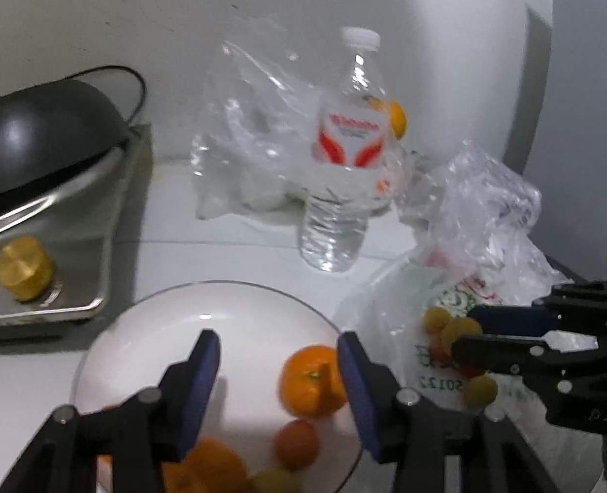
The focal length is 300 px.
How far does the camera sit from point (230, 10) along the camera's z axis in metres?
0.40

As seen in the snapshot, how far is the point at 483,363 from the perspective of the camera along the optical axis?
4.95 inches

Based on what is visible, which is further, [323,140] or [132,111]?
[132,111]

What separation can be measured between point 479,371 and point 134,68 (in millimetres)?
630

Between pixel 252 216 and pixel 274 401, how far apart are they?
246 millimetres

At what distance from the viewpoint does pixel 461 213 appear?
0.953 ft

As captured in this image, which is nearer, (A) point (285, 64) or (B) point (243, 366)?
(B) point (243, 366)

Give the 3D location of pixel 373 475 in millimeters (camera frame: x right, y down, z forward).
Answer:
(45, 135, 138)

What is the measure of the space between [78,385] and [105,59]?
0.53 m

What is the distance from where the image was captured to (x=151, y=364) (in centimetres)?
17.5

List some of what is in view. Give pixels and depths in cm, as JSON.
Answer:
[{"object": "orange", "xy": [314, 380], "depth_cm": 14.9}, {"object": "white plate", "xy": [140, 339], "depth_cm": 18.0}, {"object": "small red fruit", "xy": [297, 443], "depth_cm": 13.0}]

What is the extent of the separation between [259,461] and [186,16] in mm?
603

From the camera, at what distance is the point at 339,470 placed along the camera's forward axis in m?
0.12

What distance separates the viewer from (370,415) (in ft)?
0.24

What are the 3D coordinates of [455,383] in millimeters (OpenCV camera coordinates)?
(125, 107, 202)

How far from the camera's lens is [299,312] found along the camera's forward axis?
8.31 inches

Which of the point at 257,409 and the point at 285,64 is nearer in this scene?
the point at 257,409

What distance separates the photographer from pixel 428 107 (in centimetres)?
62.8
